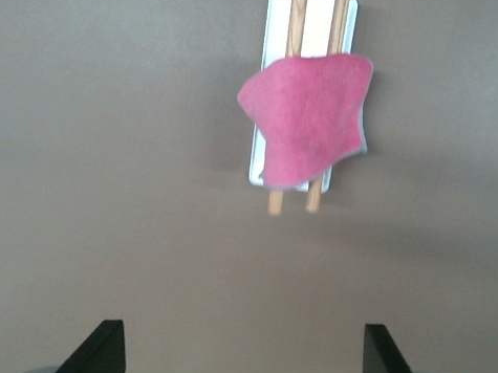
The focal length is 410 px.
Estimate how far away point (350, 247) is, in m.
0.562
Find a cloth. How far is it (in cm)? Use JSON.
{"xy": [303, 102], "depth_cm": 38.7}
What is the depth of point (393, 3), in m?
0.484
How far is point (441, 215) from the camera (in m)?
0.546
